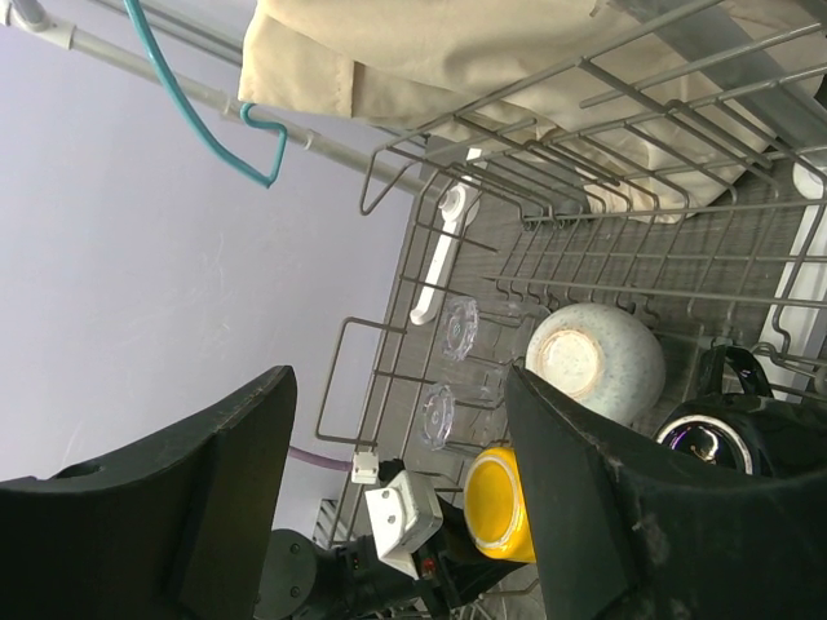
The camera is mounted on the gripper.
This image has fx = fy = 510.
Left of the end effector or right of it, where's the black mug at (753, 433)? That's right.
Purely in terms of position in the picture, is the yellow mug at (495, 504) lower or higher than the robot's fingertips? In the picture, the yellow mug at (495, 504) appears lower than the robot's fingertips.
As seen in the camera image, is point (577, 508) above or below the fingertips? In the camera image, point (577, 508) is below the fingertips.
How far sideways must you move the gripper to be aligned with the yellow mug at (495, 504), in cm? Approximately 7.2 cm right.
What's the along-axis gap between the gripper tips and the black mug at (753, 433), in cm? Still 2.0 cm.
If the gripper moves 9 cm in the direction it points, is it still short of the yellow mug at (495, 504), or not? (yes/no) No
